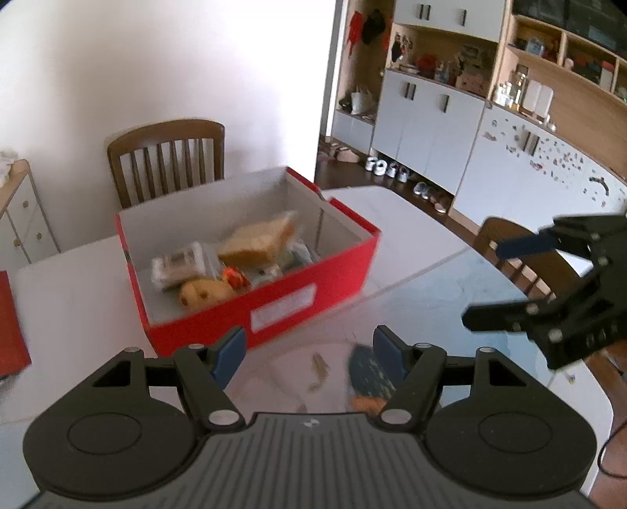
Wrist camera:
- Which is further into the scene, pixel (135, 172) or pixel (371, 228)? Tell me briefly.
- Pixel (135, 172), by depth.
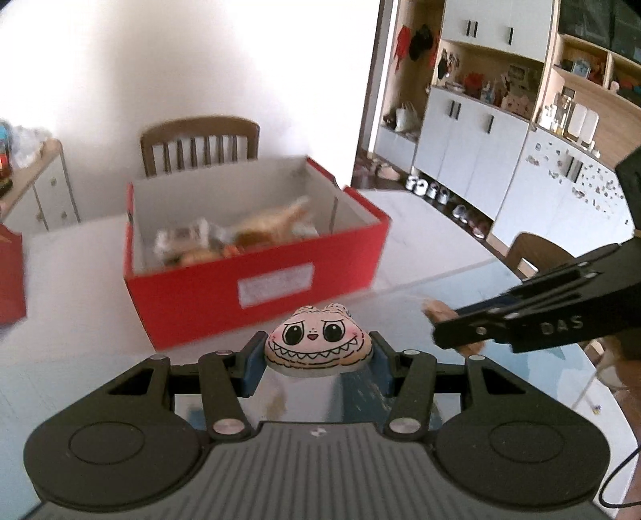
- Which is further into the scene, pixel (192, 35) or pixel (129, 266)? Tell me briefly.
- Pixel (192, 35), by depth.
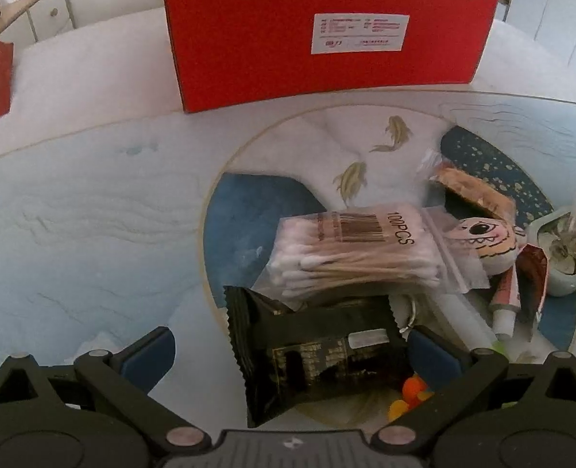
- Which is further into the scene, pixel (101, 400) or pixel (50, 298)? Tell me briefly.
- Pixel (50, 298), by depth.
